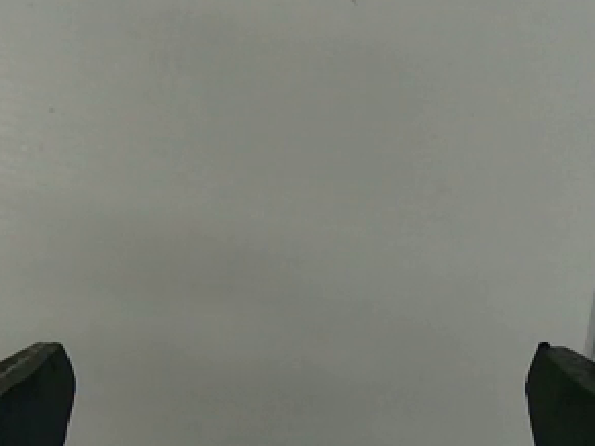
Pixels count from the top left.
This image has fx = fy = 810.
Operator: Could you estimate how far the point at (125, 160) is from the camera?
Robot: 29.1 centimetres.
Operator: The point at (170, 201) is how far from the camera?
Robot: 29.7 centimetres.
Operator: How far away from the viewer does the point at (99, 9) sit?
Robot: 28.6 centimetres.
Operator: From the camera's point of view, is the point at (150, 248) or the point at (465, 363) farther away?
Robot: The point at (465, 363).
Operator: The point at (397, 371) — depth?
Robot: 33.3 centimetres.
